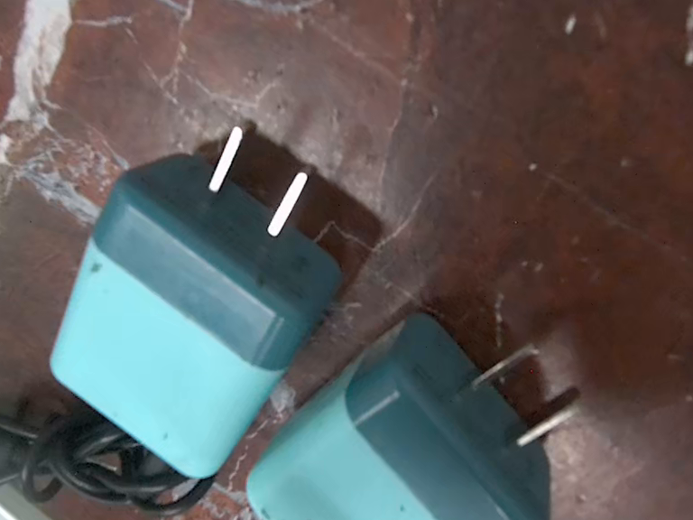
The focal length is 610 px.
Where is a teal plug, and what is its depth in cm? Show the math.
Location: (204, 285)
Edges: (107, 417), (254, 197)
Size in pixels = √((254 − 107)² + (417 − 197)²) = 265 px
True size ≈ 4.9 cm
Distance = focal length × true size / size in pixels = 610 × 4.9 / 265 = 11.3 cm
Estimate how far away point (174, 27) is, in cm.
11.8
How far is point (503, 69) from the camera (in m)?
0.105
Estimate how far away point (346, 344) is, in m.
0.131
